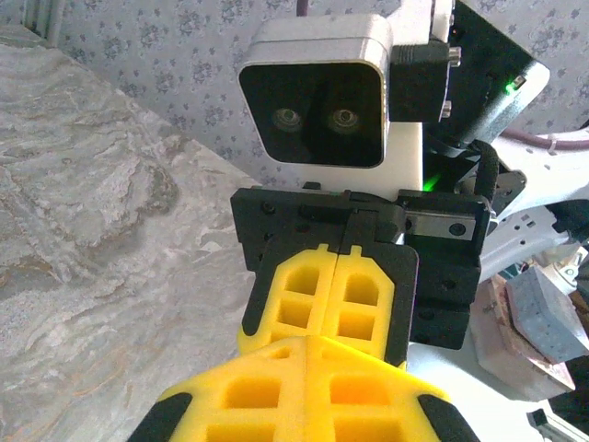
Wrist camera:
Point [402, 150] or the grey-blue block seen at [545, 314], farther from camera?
the grey-blue block seen at [545, 314]
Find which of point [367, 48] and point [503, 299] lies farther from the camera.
point [503, 299]
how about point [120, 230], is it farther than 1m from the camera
no
